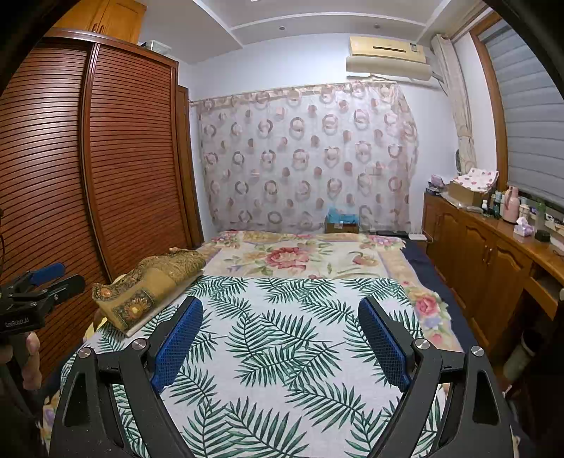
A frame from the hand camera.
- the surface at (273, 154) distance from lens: 2.00 m
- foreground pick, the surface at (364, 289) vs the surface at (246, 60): The surface at (364, 289)
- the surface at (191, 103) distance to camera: 1.93 m
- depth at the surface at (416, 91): 1.44 m
